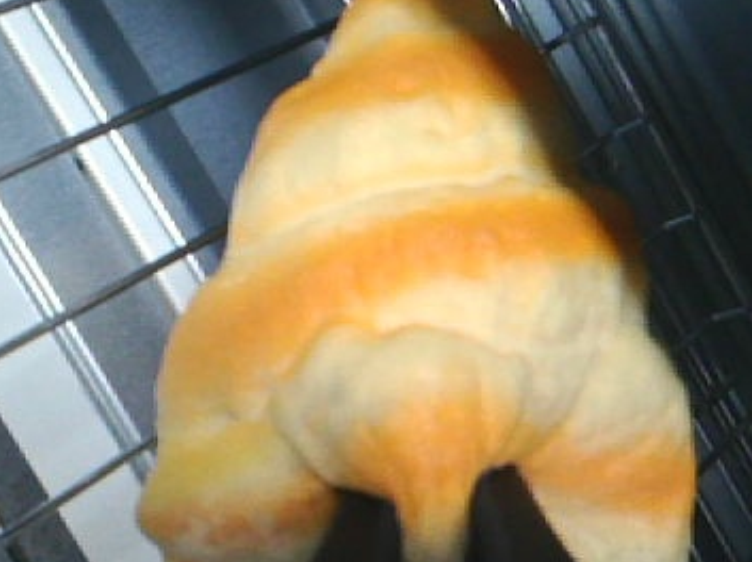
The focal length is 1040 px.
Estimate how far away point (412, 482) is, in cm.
9.8
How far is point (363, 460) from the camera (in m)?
0.100
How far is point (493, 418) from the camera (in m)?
0.103
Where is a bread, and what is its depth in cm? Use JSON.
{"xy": [418, 320], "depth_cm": 10.9}
